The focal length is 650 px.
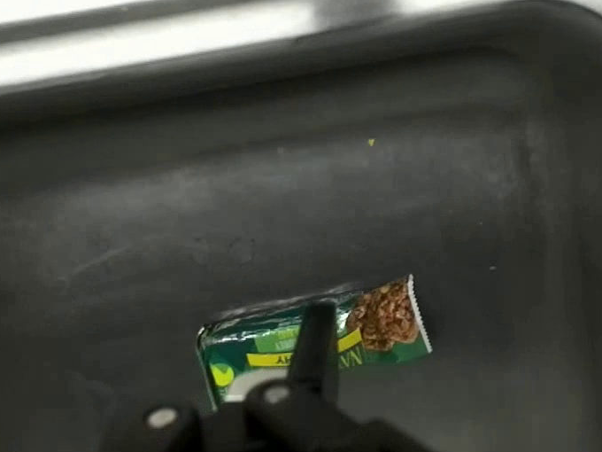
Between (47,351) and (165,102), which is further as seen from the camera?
(47,351)

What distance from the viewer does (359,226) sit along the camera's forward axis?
378 mm

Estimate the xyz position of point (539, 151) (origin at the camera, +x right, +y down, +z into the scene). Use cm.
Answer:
(13.5, -4.3, 35.3)

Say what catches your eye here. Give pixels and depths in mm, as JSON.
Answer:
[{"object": "bar", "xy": [385, 317], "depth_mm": 372}]

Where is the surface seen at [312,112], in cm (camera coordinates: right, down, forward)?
(0.7, -6.3, 36.5)

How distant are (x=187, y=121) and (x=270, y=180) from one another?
54mm

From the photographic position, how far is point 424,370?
1.294ft

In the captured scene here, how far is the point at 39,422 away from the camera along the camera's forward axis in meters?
0.411

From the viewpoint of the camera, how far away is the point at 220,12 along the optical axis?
0.240 meters

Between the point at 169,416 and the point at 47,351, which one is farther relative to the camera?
the point at 47,351

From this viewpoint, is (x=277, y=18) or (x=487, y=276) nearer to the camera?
(x=277, y=18)

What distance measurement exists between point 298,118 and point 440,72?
0.082m

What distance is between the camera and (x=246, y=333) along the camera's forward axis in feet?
1.230

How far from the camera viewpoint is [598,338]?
356 mm

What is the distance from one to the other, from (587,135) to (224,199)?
0.659 feet

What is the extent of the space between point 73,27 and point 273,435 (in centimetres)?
18.8

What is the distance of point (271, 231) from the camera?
0.382m

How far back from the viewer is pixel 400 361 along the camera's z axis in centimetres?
38.4
